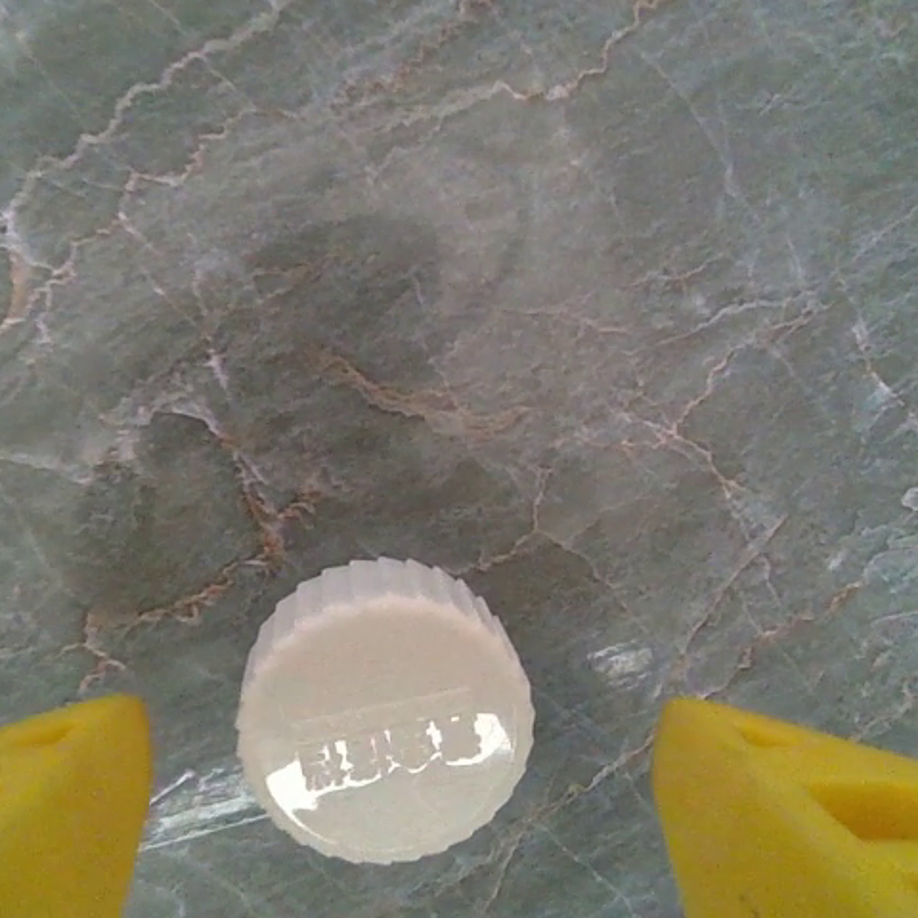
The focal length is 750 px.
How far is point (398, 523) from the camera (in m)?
0.111
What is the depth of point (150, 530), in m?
0.108
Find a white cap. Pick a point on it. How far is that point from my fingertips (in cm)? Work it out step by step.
Where the fingertips would meet: at (404, 734), depth ≈ 9.3 cm
White cap: at (387, 712), depth ≈ 10.0 cm
Ahead = object depth - fingertip depth = 10.0 - 9.3 = 0.7 cm
Right of the fingertips ≈ -0.2 cm
Down from the fingertips ≈ 0.0 cm
Distance = sqrt(ahead^2 + right^2 + down^2) = sqrt(0.7^2 + (-0.2)^2 + 0.0^2) = 0.7 cm
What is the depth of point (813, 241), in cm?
10.9
